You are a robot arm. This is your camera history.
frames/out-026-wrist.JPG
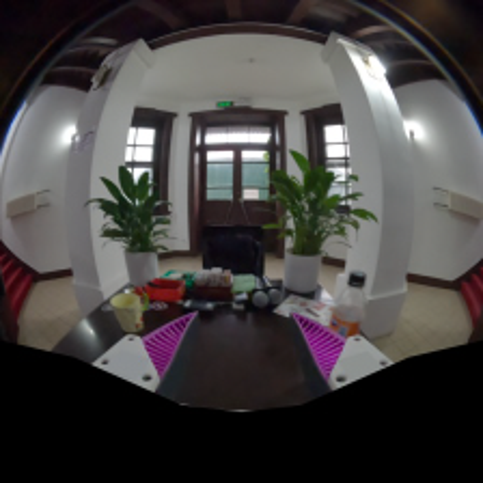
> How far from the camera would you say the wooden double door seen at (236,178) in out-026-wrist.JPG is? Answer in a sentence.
Its depth is about 376.0 cm.
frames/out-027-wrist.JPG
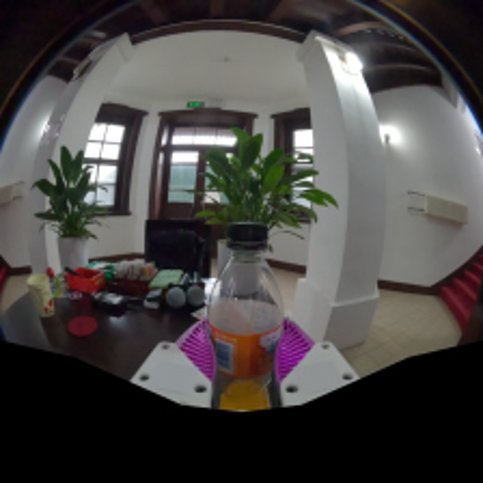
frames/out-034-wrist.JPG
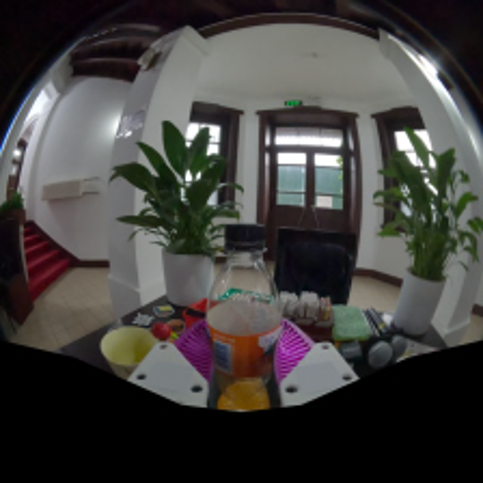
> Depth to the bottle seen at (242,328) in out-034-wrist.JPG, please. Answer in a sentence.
I'd estimate 9.5 cm.
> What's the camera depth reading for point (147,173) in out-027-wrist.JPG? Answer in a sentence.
Point (147,173) in out-027-wrist.JPG sits about 309.7 cm away.
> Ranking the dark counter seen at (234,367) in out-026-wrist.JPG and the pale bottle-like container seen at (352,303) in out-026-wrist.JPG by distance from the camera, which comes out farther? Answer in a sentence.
The more distant is the dark counter.
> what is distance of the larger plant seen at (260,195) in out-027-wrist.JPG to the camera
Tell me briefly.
Roughly 60.2 cm from the viewpoint.
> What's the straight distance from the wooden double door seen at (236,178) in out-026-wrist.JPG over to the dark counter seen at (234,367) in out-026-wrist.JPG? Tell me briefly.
Around 376.2 cm, point to point.
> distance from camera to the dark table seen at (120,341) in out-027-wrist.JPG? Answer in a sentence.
It's about 27.2 cm away.
